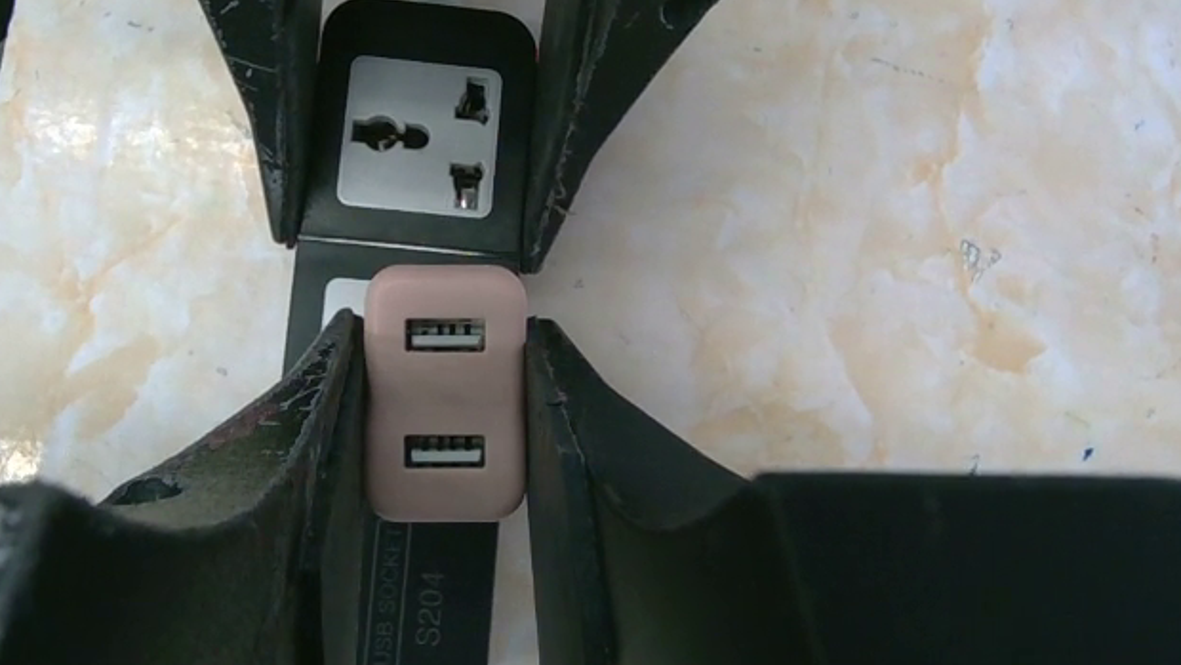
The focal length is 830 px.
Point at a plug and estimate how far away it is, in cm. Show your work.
Position in the image: (446, 311)
Edge pixels: (445, 265), (445, 521)
Apparent size = 521 - 265 = 256 px
Real size ~ 3.9 cm
Depth = focal length * real size / apparent size = 830 * 3.9 / 256 = 12.6 cm
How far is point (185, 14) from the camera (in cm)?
21.4
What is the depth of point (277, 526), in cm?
6.2
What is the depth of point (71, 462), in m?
0.203
